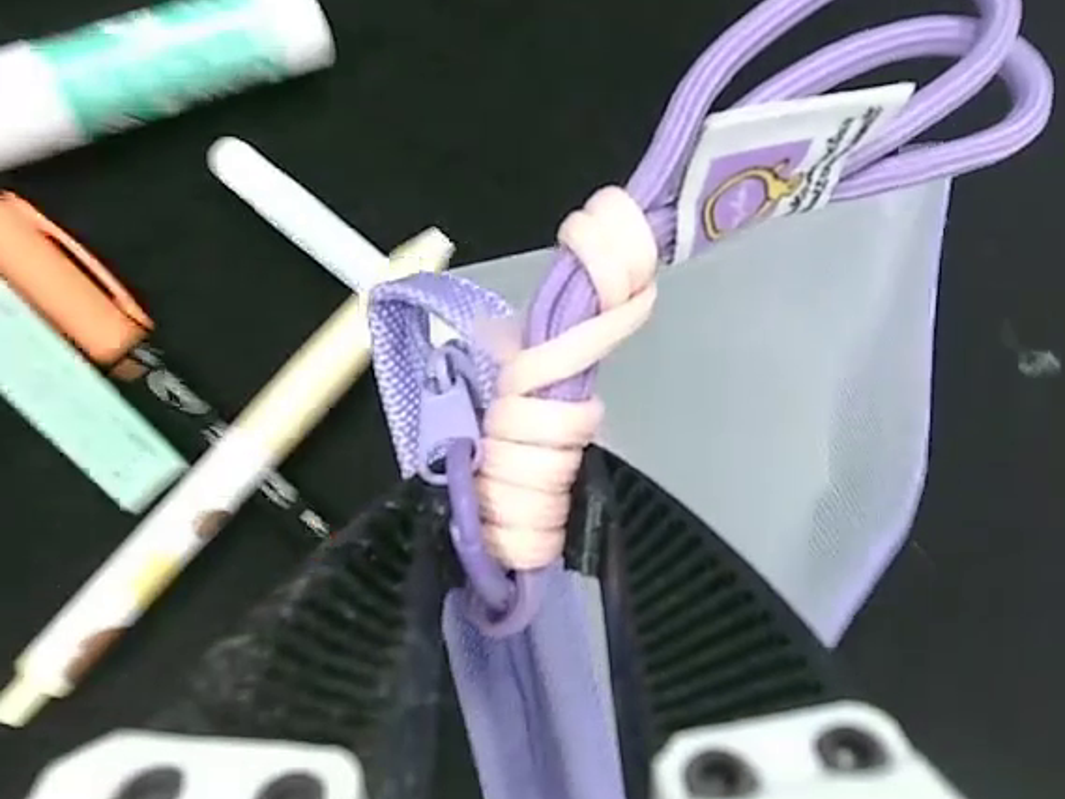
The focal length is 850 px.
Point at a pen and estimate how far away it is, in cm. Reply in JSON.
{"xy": [189, 517], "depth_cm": 19.1}
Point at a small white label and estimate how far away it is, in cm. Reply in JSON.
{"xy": [768, 161], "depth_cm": 11.8}
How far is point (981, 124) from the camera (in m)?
0.32
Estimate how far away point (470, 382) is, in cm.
12.5
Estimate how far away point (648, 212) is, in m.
0.12
